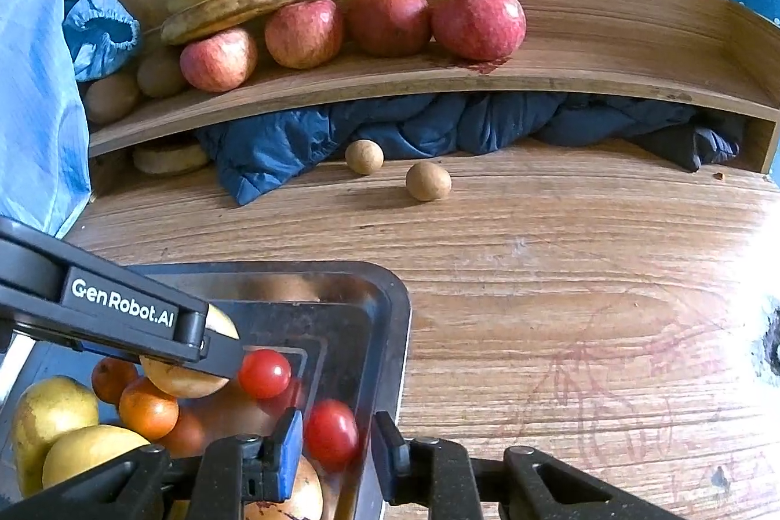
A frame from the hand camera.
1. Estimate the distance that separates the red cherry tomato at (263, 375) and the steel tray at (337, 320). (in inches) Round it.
2 in
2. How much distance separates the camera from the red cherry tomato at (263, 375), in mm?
202 mm
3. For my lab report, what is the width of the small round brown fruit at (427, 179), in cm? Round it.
3 cm
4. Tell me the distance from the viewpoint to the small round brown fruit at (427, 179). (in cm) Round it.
26 cm
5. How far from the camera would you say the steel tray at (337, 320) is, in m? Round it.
0.23 m
